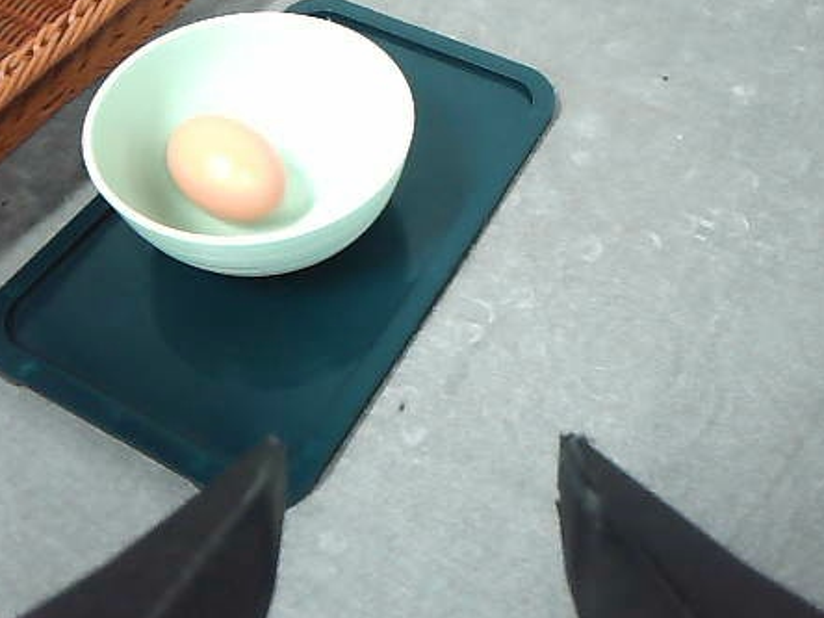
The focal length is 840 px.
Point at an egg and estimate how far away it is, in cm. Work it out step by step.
Position in the image: (223, 164)
Edges: (174, 133), (279, 203)
Size in pixels = sqrt((279 - 174)^2 + (203 - 133)^2) = 126 px
Physical size ≈ 5.5 cm
Distance = focal length * physical size / size in pixels = 840 * 5.5 / 126 = 36.7 cm
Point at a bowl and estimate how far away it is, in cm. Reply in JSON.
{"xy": [310, 82], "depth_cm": 39.0}
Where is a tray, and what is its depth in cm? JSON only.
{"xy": [186, 360], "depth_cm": 34.7}
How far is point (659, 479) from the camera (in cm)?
32.4
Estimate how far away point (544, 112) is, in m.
0.428
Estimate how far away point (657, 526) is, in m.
0.095
